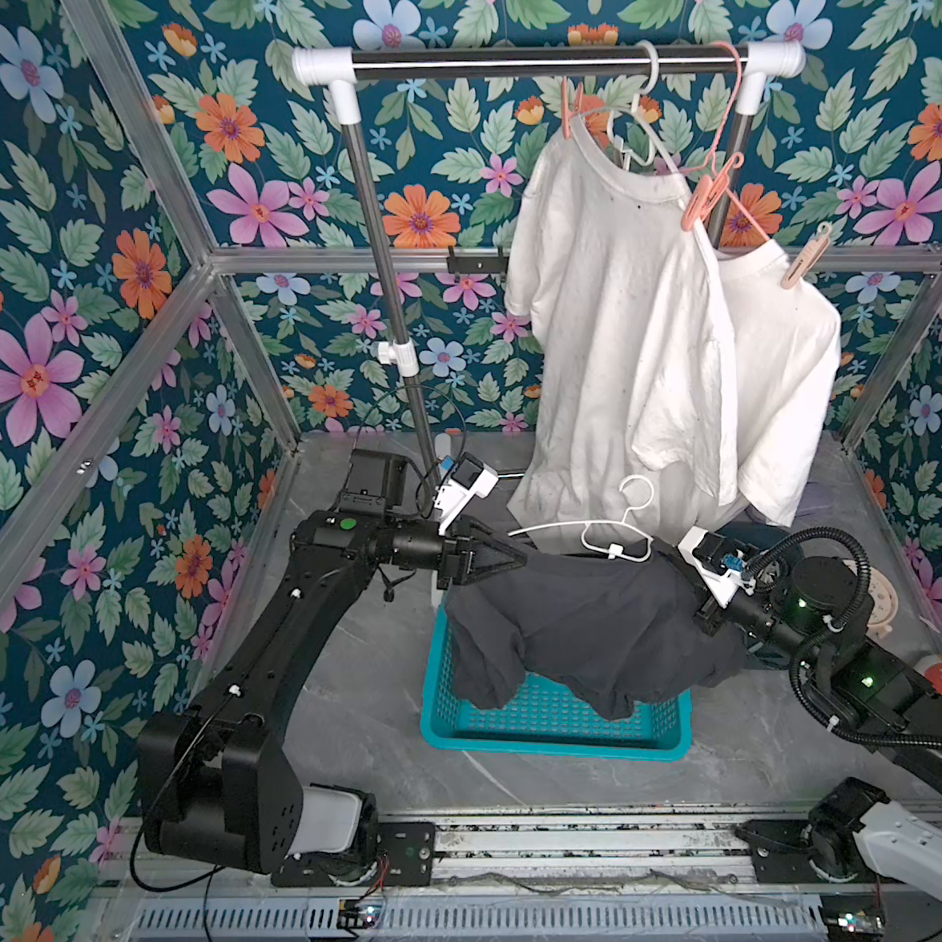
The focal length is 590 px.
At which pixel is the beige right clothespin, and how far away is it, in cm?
(817, 244), 56.8 cm
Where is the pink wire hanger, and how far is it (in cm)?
(726, 170), 53.6 cm
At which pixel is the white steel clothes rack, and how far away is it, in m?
(397, 358), 0.778 m
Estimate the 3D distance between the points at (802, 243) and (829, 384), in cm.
44.0
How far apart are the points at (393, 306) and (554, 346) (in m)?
0.266
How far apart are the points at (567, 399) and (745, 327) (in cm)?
32.1
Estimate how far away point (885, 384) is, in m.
1.131
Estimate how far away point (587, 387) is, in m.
0.829
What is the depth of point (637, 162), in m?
0.610
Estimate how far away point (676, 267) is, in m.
0.606
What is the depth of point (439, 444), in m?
1.165
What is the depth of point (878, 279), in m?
0.999
